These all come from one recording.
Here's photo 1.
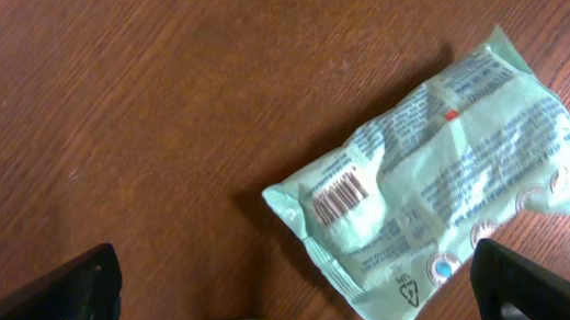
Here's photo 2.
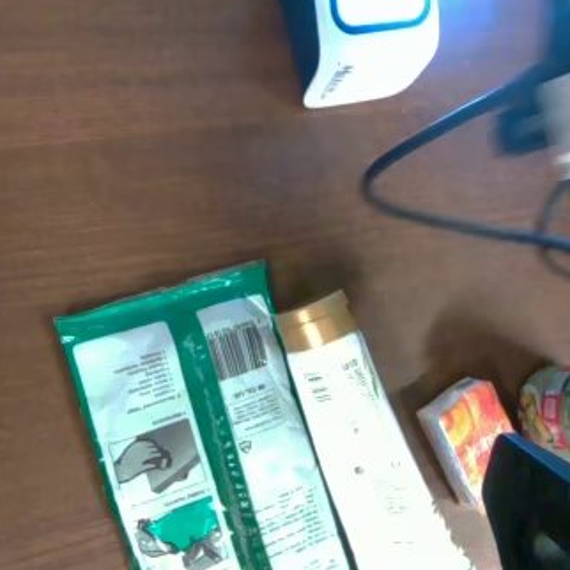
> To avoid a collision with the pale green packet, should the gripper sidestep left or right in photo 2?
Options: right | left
right
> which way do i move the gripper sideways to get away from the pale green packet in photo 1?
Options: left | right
left
